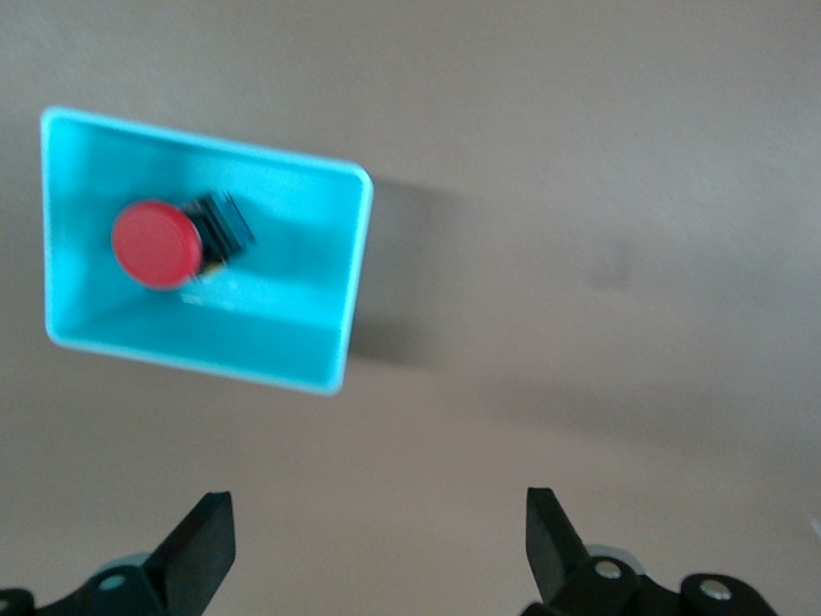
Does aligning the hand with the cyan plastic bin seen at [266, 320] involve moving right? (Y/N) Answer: N
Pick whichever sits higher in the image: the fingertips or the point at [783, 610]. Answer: The fingertips
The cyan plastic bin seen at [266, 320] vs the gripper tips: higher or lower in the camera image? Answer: Higher
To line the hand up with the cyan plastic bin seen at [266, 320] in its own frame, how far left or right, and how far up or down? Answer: Left 8 cm, up 5 cm
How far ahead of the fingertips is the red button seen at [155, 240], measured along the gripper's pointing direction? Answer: 6 cm
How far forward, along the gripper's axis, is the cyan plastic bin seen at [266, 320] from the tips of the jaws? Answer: 15 cm
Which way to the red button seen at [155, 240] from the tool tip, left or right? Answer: Left
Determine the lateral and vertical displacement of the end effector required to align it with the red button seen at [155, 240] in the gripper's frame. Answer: Left 10 cm, up 9 cm
